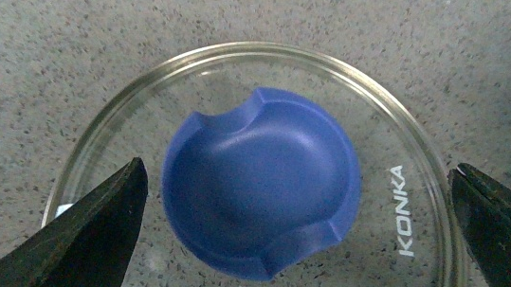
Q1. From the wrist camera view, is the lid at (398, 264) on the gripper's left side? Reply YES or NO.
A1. NO

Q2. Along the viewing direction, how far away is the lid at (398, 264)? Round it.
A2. approx. 15 cm

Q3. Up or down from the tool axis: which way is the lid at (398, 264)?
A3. down

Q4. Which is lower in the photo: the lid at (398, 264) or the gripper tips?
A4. the lid at (398, 264)

